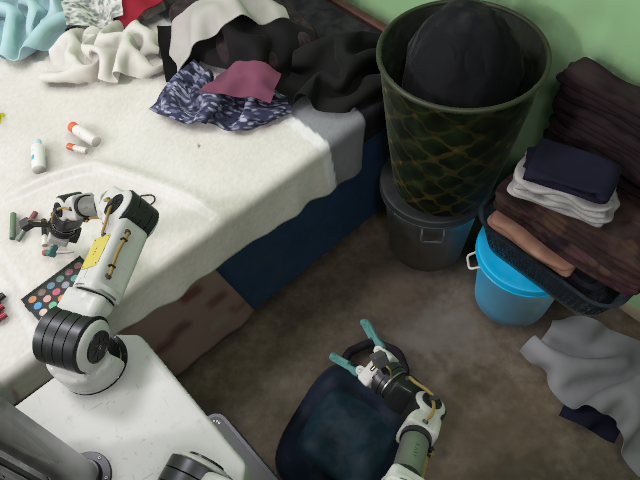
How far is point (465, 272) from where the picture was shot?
2206 mm

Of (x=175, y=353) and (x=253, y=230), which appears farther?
(x=175, y=353)

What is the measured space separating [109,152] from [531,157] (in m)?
1.202

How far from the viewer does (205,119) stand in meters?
1.813

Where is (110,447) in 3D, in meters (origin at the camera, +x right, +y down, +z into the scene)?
(-0.368, 0.364, 1.073)

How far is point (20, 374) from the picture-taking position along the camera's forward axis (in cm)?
146.3

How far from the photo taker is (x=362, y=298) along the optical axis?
2173 mm

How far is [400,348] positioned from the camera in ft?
6.747

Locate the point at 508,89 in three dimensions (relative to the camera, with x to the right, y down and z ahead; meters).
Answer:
(0.480, -0.383, 1.556)

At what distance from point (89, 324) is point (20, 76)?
1368 mm

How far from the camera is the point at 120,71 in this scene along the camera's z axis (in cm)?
194.8

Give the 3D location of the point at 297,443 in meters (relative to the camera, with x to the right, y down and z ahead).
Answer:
(-0.065, 0.590, 1.772)

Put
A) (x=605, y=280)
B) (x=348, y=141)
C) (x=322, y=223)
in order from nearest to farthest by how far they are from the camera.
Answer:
(x=605, y=280) < (x=348, y=141) < (x=322, y=223)

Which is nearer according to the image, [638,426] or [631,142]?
[631,142]

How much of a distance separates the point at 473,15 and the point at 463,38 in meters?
0.064

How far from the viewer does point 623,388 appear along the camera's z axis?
5.988 ft

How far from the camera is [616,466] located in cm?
180.2

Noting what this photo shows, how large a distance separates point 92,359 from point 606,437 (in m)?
1.538

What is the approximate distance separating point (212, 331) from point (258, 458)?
0.489 metres

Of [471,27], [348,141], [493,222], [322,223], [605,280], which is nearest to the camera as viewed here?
[471,27]

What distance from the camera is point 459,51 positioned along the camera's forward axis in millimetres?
1455

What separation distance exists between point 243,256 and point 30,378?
2.210 ft
